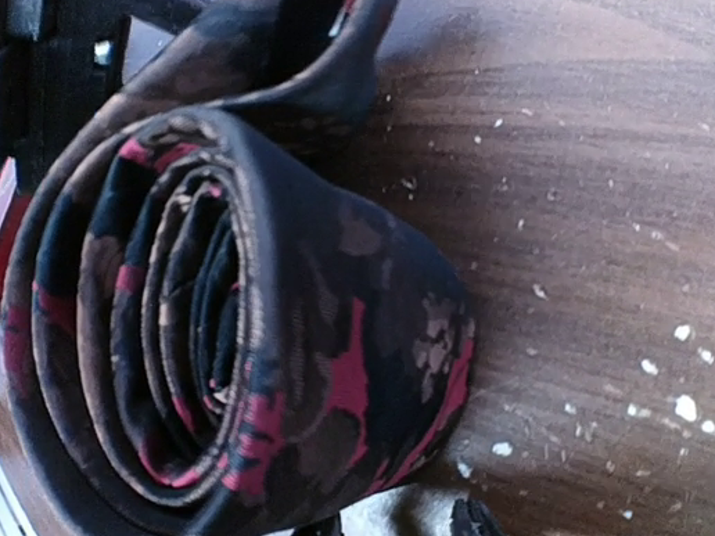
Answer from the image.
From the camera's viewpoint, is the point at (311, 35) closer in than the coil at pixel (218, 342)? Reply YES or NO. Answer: NO
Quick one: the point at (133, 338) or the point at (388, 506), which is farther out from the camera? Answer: I think the point at (388, 506).
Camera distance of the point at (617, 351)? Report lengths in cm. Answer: The camera is 8.5 cm from the point at (617, 351).
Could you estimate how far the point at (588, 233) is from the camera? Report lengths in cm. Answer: I'd say 9.4 cm.
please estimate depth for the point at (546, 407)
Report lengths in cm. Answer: The point at (546, 407) sits about 9.1 cm away.
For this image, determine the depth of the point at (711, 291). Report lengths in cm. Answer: That's 7.7 cm.
